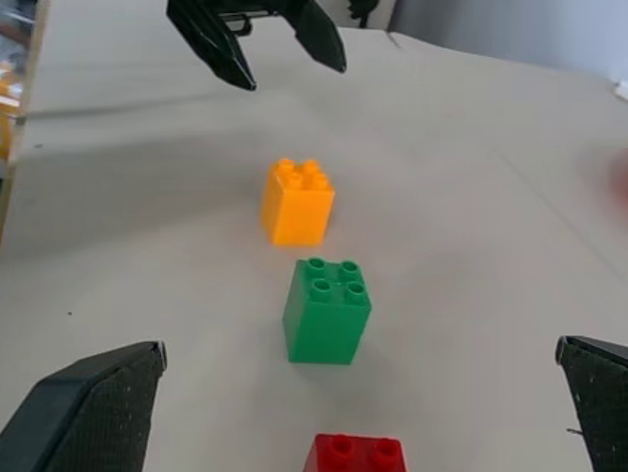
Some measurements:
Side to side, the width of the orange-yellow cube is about 4.0 cm.
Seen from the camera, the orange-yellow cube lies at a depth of 31.7 cm.
